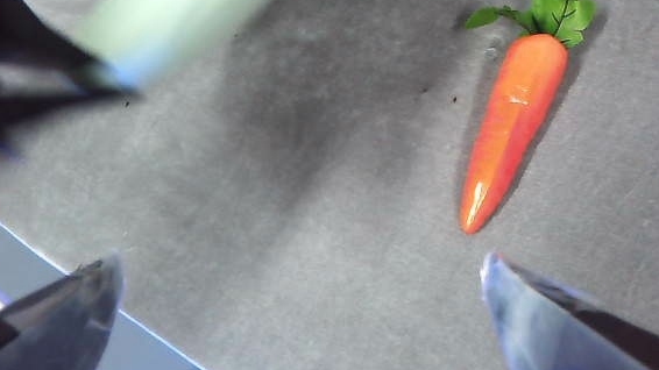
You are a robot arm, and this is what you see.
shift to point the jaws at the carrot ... Right by 14.3 centimeters, up by 0.3 centimeters.
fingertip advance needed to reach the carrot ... 22.1 centimeters.
